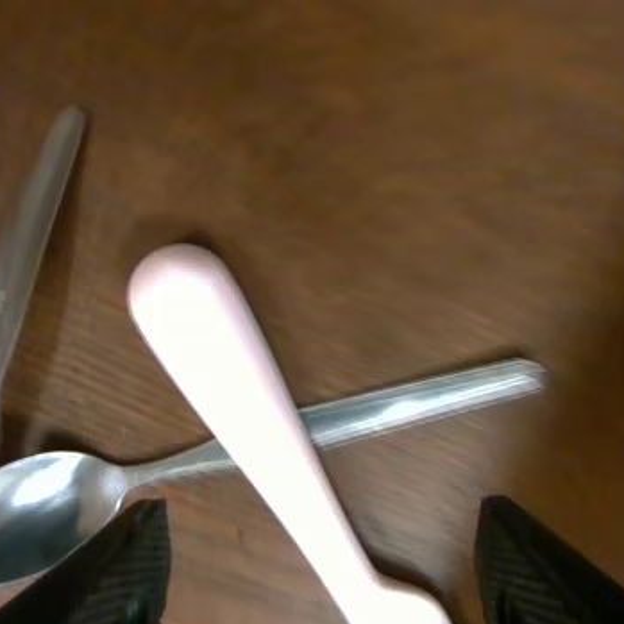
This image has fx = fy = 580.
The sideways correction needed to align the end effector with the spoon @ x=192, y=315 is 2.9 centimetres to the left.
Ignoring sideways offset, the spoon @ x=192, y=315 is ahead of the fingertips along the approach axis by 4.5 centimetres.
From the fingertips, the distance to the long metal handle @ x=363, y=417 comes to 4.5 centimetres.
